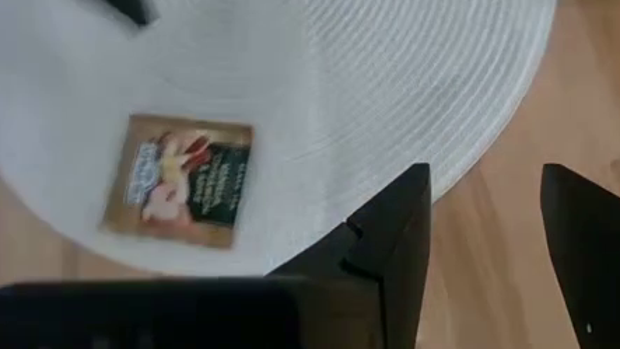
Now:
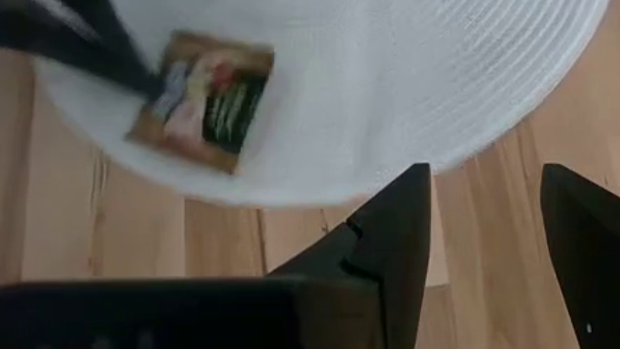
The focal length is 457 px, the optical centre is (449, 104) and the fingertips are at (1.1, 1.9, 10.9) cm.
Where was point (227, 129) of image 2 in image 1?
[216, 206]
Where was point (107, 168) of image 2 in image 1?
[79, 258]
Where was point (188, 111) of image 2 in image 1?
[168, 193]
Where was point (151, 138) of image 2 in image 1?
[129, 225]
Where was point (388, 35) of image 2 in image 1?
[345, 93]
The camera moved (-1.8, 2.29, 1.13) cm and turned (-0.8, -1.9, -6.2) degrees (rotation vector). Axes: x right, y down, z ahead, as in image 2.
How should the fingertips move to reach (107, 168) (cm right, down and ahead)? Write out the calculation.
Match in image 1: (79, 258)
Lens distortion: small
Corrected for the turn = (79, 258) rotated by (0.8, 1.9, 6.2) degrees = (91, 208)
Parallax in y = 208 - 168 = 40 px
Pixels from centre = 208 - 104 = 104 px
Depth = (focal length * move down - pixels from centre * move ahead) / parallax = (457 * 2.29 - 104 * 1.13) / 40 = (1046.53 - 117.52) / 40 = 929.01 / 40 = 23.2 cm
Right of the camera ~ -17.7 cm
Down from the camera ~ 3.3 cm
From the fingertips = (right, down, depth) - fingertips = (-17.7, 3.3, 23.2) - (1.1, 1.9, 10.9) = (-18.8, 1.4, 12.3) cm
Would the fingertips close on that exact spot? no
